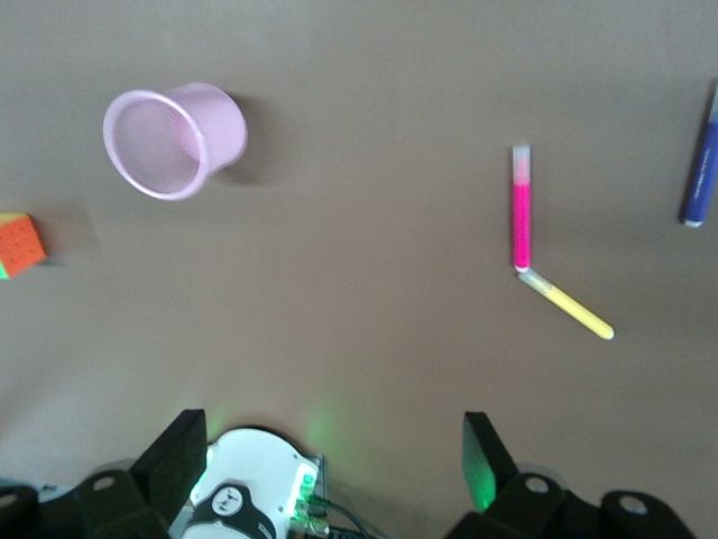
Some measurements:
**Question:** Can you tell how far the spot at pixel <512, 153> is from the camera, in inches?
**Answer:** 16.3 in

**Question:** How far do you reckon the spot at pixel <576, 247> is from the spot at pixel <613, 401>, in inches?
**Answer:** 8.8 in

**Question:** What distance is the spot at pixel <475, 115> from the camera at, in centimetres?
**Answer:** 40.2 cm

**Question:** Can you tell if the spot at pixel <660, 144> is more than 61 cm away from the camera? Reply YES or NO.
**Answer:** NO

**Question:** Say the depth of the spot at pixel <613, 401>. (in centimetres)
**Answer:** 53.6 cm

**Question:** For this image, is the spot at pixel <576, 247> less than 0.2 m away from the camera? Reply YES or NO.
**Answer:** NO

